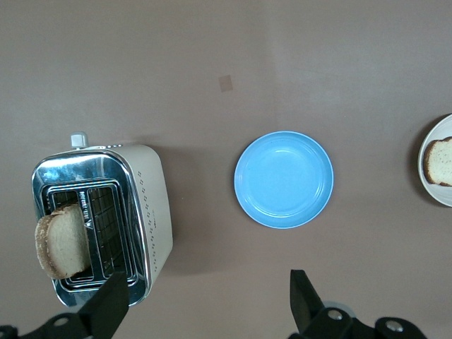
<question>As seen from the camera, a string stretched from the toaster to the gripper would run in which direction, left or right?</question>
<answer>right</answer>
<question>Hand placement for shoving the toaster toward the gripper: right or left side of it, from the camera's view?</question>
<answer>left</answer>
